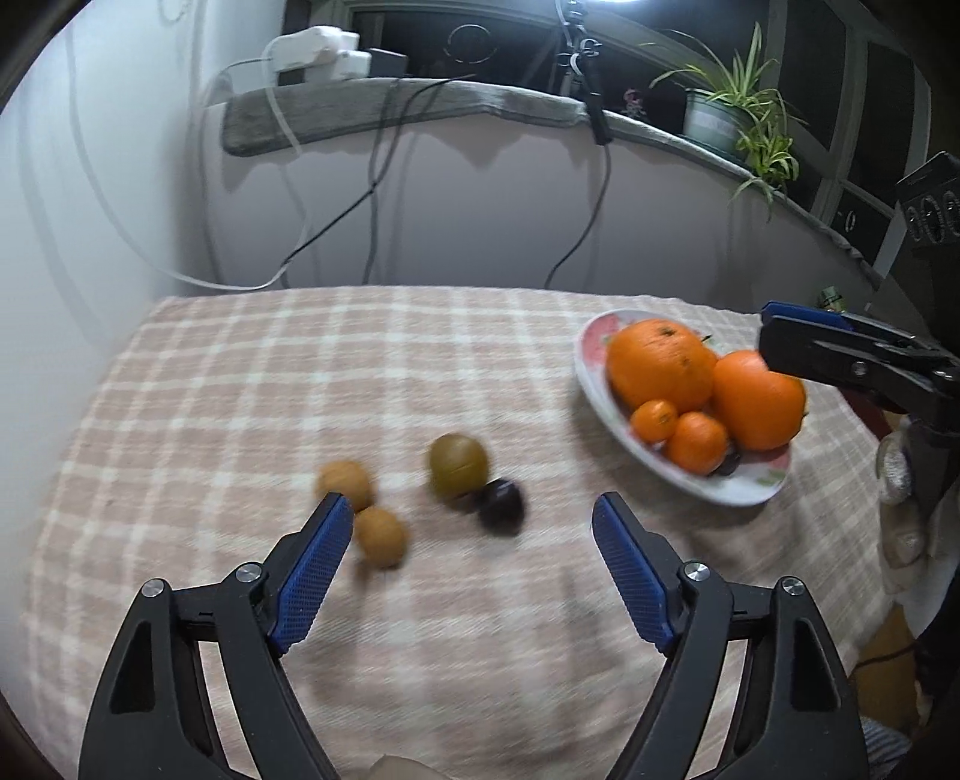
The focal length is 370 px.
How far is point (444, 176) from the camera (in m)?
0.384
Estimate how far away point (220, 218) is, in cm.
35.4
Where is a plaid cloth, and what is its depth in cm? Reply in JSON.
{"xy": [491, 659], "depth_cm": 12.4}
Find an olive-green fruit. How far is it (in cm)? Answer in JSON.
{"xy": [458, 459], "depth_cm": 16.5}
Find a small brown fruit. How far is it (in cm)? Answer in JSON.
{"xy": [348, 477], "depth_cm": 15.7}
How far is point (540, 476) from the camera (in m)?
0.195
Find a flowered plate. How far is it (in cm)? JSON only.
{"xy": [758, 477], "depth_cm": 17.7}
